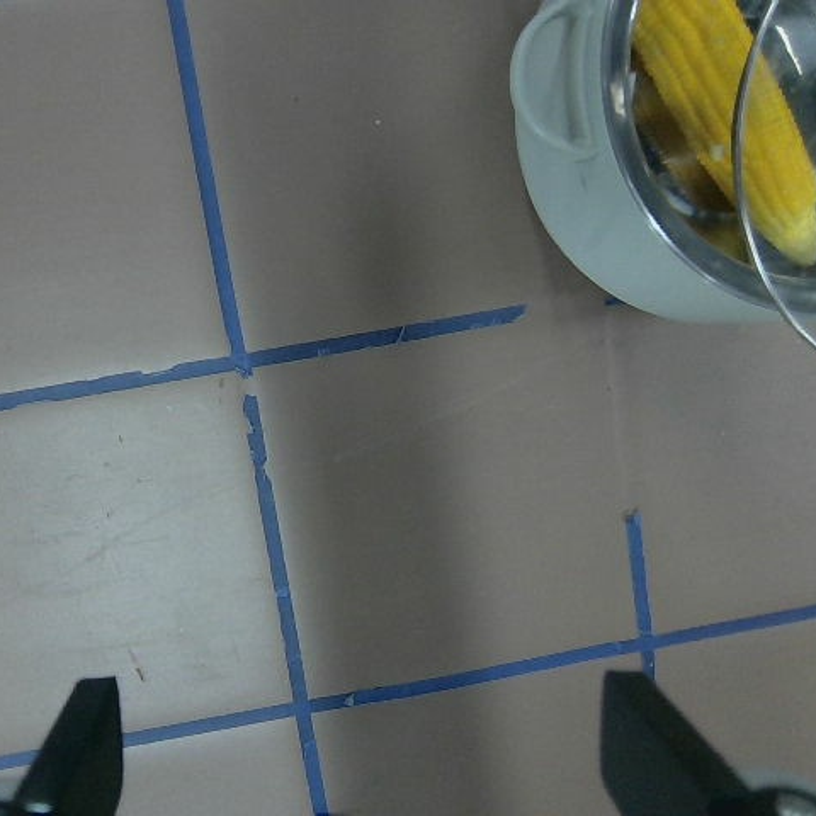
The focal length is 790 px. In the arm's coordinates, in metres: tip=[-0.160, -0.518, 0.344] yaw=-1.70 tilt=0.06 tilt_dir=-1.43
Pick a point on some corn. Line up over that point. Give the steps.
Corn: pixel (691, 43)
Where the gripper would land: (283, 448)
Offset right in the image ≈ 0.206 m
Offset up in the image ≈ 0.216 m
Image right, in the arm's axes = (cos(yaw), sin(yaw)) = (cos(-1.70), sin(-1.70)) = (-0.129, -0.992)
Image up, in the arm's axes = (-sin(yaw), cos(yaw)) = (0.992, -0.129)
Move = offset right × image right + offset up × image up = 0.206 × (-0.129, -0.992) + 0.216 × (0.992, -0.129) = (0.188, -0.232) m
Target = tip + move = (-0.160, -0.518) + (0.188, -0.232) = (0.028, -0.750) m
Distance to move = √(0.188² + (-0.232)²) = 0.299 m
Already lined up (within 0.02 m)? 0.299 ≥ 0.02, so no
